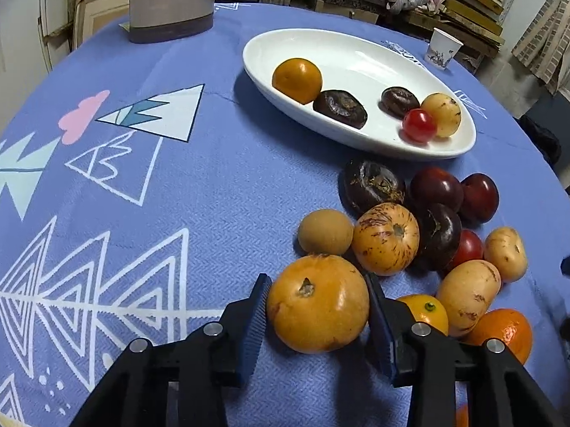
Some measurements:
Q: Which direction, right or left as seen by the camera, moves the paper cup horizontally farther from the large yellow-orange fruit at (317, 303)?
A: right
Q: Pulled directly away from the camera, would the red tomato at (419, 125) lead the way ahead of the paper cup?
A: no
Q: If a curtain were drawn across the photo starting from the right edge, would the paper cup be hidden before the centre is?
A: yes
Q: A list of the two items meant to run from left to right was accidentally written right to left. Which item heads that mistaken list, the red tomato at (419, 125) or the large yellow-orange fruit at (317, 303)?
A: the red tomato
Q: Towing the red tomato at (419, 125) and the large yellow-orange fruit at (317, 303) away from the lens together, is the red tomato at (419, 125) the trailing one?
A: no
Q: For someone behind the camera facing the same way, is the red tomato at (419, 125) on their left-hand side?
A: no
